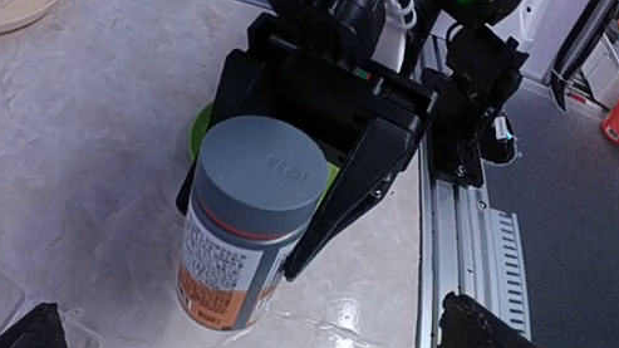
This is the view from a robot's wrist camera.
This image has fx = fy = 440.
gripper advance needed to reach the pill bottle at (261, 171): 2.9 in
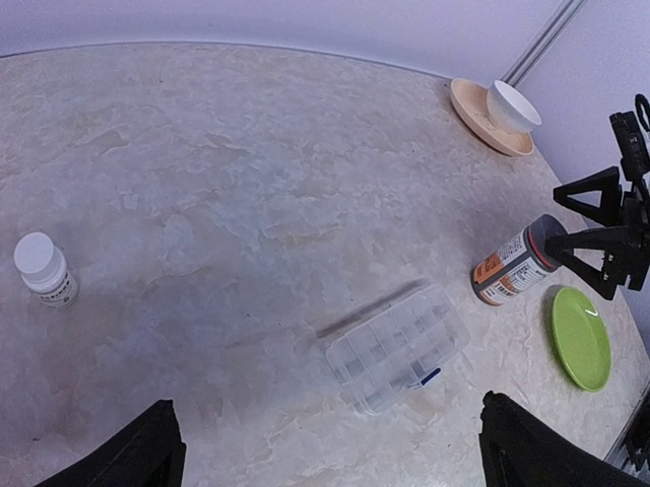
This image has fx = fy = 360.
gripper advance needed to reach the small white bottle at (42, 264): 3.2 in
